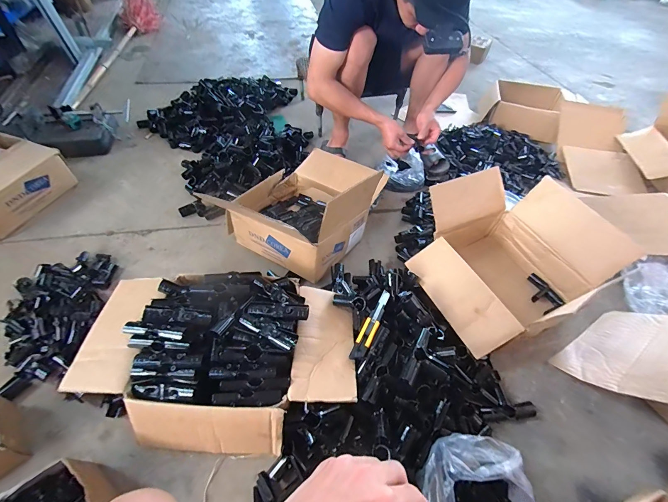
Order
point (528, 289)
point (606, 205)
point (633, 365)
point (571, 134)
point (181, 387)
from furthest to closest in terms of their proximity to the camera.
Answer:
point (571, 134)
point (606, 205)
point (528, 289)
point (633, 365)
point (181, 387)

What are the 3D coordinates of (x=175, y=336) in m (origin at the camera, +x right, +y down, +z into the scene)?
(-0.318, 0.172, 0.634)

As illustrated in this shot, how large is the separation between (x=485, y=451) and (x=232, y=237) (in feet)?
2.852

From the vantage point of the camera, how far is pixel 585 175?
4.636 ft

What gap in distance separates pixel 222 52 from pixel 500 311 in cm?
227.1

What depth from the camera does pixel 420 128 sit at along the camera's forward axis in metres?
1.154

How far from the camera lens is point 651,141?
4.652ft

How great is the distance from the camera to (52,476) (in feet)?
1.896

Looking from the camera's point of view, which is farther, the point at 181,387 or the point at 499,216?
the point at 499,216

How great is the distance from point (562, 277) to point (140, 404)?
1.113m

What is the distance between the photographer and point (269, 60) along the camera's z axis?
2.082 m

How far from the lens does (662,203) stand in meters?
1.073

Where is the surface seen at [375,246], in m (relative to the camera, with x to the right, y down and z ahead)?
(0.141, -0.015, 1.067)

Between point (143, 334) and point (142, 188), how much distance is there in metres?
0.756

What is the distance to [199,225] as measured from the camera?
3.579 feet

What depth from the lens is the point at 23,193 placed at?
40.35 inches

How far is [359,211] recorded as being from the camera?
0.928 m

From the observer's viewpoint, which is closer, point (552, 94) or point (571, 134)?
point (571, 134)

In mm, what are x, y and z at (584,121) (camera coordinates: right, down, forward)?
(1202, -622, 1518)

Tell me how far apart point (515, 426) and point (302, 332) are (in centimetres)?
54.9

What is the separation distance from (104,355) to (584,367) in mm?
1112

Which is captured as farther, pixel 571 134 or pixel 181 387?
pixel 571 134

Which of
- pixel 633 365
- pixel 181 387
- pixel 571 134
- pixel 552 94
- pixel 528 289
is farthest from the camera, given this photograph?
pixel 552 94
